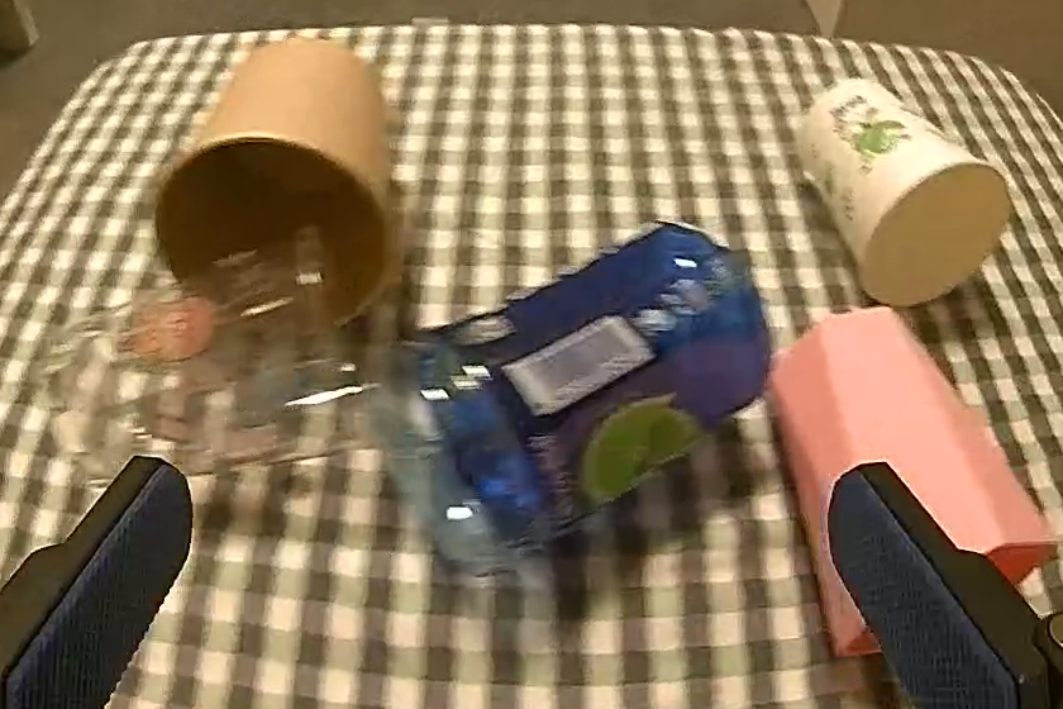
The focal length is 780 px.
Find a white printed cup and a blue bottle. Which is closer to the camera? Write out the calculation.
White printed cup: pixel (919, 209), depth: about 25.8 cm
Blue bottle: pixel (533, 409), depth: about 19.0 cm
Comparison: 19.0 < 25.8
Answer: blue bottle
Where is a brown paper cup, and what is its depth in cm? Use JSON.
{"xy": [294, 141], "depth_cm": 23.3}
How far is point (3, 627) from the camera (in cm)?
6.3
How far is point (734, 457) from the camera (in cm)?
24.9
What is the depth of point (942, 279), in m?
0.285
